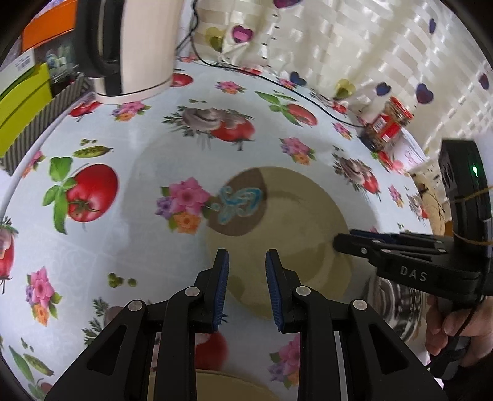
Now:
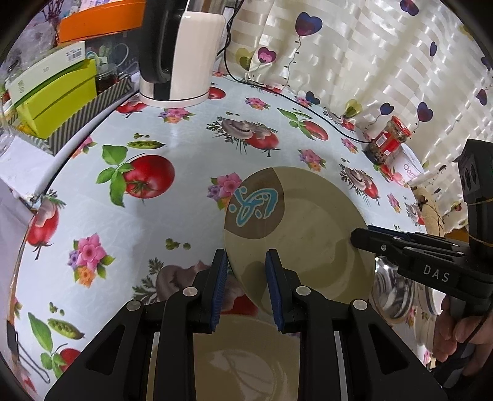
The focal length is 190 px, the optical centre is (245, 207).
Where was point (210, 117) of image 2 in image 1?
[169, 108]
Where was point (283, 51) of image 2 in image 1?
[260, 27]
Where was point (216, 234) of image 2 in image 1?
[166, 264]
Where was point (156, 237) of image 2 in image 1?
[98, 271]
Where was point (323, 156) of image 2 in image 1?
[311, 145]
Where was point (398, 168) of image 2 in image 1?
[398, 155]
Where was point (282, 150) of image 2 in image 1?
[259, 141]
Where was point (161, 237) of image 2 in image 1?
[104, 272]
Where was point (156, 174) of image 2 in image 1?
[98, 189]
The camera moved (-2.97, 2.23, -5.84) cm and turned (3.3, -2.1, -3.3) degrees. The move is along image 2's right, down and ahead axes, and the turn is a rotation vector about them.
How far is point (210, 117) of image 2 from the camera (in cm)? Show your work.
Same point in image 1: (169, 108)
Lens distortion: too large to triangulate
Estimated depth: about 29.4 cm
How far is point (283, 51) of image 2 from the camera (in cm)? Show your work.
Same point in image 1: (260, 27)
Lens distortion: too large to triangulate
Estimated depth: about 33.4 cm
